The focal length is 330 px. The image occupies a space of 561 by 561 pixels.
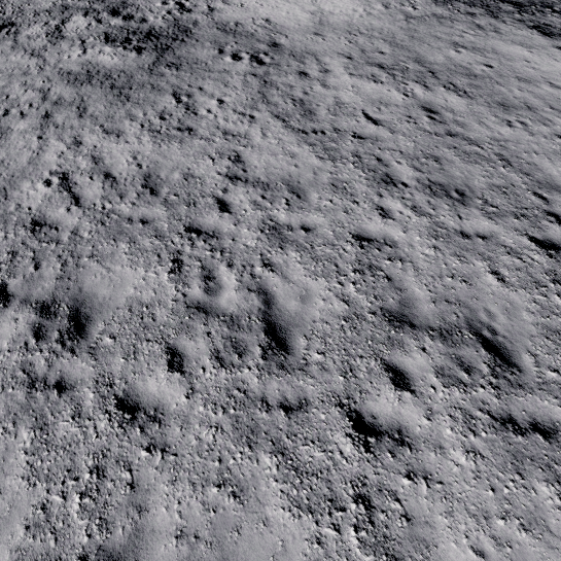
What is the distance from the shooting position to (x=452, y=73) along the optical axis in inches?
460

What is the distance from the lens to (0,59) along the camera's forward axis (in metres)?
15.0

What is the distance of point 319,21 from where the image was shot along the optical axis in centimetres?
1534

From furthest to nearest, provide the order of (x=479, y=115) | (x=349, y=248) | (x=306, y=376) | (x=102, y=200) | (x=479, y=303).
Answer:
1. (x=479, y=115)
2. (x=102, y=200)
3. (x=349, y=248)
4. (x=479, y=303)
5. (x=306, y=376)

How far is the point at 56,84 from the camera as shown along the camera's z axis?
13.2 metres

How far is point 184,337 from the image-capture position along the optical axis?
664cm

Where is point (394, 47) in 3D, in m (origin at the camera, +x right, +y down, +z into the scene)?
(4.84, -9.82, 13.21)

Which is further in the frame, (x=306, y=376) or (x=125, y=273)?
(x=125, y=273)

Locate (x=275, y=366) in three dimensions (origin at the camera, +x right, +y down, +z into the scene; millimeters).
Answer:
(-75, 1578, 6148)

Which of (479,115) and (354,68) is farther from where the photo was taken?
(354,68)

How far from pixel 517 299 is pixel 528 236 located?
189 centimetres

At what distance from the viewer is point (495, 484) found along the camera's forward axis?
4870 mm

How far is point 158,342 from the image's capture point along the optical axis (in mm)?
6631

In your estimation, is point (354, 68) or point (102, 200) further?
point (354, 68)

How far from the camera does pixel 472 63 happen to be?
1204cm

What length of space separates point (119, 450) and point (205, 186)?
6.40 meters

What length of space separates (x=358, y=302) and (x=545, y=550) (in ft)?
14.4

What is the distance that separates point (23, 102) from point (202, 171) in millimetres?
8711

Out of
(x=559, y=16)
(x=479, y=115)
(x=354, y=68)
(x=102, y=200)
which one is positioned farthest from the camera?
(x=559, y=16)

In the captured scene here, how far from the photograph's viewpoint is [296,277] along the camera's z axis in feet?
23.6

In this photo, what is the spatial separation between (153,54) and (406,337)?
15.8 metres

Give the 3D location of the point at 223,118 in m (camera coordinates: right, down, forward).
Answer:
(-1.88, -5.47, 10.99)

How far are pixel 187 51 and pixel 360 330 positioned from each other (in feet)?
48.0
